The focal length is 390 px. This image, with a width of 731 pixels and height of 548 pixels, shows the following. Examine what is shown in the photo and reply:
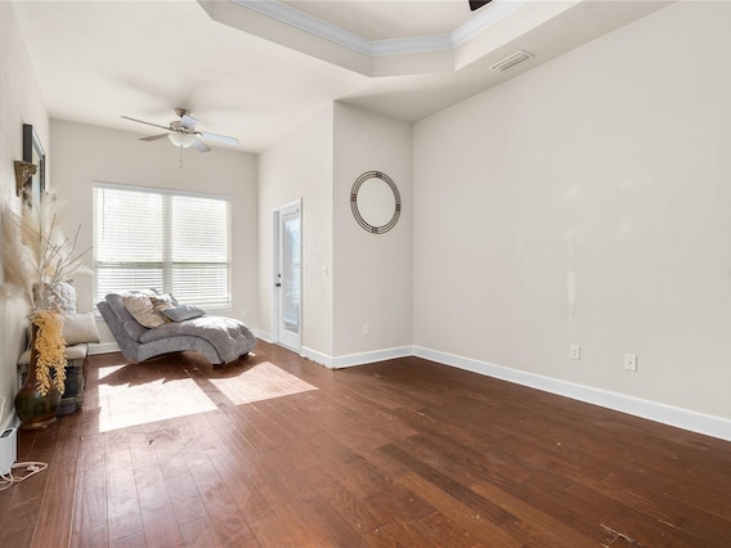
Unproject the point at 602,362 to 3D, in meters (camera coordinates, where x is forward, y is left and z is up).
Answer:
(3.36, -2.04, -0.76)

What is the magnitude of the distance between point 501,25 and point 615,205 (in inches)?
73.3

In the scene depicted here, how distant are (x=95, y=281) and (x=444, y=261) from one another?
4807 millimetres

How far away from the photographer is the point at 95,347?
5444 millimetres

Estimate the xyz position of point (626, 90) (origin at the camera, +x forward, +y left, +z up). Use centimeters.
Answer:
(320, -213, 150)

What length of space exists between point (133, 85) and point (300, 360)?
3.66 meters

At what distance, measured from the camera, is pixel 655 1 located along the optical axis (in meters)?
2.91

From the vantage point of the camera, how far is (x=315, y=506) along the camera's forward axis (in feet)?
6.32

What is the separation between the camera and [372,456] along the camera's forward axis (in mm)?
2453

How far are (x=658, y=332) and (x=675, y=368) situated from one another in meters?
0.28

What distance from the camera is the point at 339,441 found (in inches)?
105

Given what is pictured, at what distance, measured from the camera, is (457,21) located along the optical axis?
3.62 m

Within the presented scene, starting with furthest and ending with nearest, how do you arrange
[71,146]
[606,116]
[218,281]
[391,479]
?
[218,281]
[71,146]
[606,116]
[391,479]

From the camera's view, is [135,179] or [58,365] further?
[135,179]

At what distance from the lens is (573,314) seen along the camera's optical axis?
356cm

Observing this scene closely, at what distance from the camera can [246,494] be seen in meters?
2.02

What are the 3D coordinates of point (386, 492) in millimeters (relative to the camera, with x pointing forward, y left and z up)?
(2052, -112, -1151)

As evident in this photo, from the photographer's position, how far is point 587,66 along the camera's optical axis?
11.3 feet

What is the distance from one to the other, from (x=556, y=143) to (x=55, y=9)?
14.2 ft

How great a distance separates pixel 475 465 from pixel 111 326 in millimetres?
4525

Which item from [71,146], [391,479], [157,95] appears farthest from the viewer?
[71,146]

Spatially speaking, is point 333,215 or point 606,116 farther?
point 333,215

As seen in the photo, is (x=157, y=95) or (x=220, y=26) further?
(x=157, y=95)
